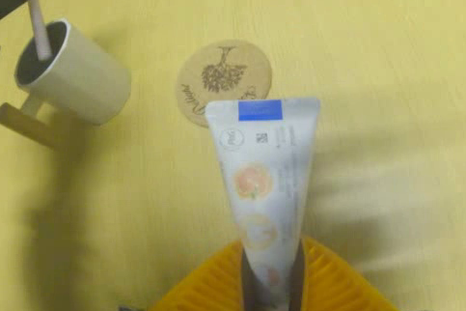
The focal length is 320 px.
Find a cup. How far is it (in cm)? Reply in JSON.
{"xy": [79, 81], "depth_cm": 21.1}
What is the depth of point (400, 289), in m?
0.167
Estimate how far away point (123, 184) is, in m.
0.235
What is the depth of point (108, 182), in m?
0.238
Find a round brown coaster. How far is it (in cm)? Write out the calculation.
Position in the image: (225, 71)
Edge pixels: (177, 99), (267, 57)
Apparent span = sqrt((267 - 177)^2 + (99 - 57)^2) = 99 px
True span: about 8.3 cm
Distance = focal length * true span / apparent span = 320 * 8.3 / 99 = 26.8 cm
